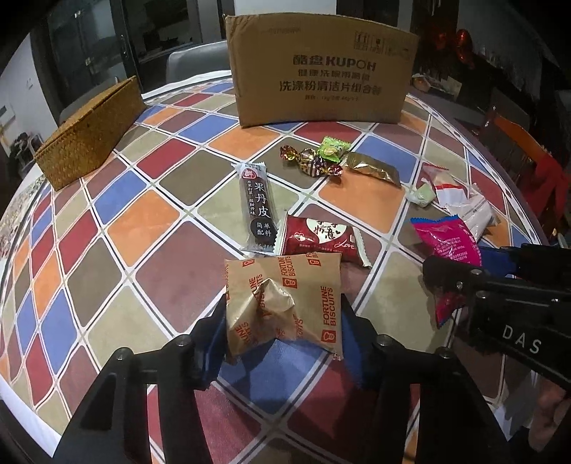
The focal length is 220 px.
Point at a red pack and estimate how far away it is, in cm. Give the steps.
Pixel: (300, 236)
Endpoints: (277, 234), (363, 245)
Span in the image = √((363 - 277)² + (245 - 234)²) = 87 px
True span ≈ 6.0 cm
Depth = focal length · true span / span in the image = 220 · 6.0 / 87 = 15.2 cm
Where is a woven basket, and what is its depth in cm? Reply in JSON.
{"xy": [120, 104], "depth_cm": 26.2}
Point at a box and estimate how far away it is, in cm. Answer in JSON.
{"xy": [298, 66], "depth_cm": 18.4}
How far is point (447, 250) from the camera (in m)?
0.114
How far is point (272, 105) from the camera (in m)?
0.225
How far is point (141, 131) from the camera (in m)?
0.286
